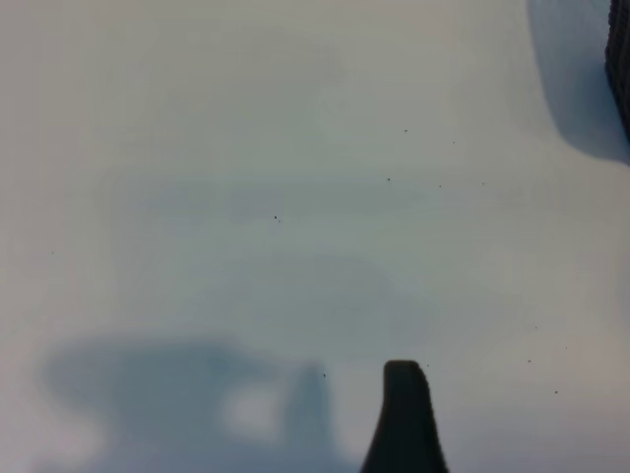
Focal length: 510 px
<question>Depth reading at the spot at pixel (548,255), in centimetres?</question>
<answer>31 cm</answer>
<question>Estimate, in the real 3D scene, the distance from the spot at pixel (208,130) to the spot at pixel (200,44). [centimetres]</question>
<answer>9 cm</answer>
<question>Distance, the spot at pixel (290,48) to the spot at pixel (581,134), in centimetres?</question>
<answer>22 cm</answer>
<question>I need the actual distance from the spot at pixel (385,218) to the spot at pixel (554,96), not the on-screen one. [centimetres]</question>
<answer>17 cm</answer>
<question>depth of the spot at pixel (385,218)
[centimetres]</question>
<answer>33 cm</answer>
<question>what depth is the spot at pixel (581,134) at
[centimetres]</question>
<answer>36 cm</answer>
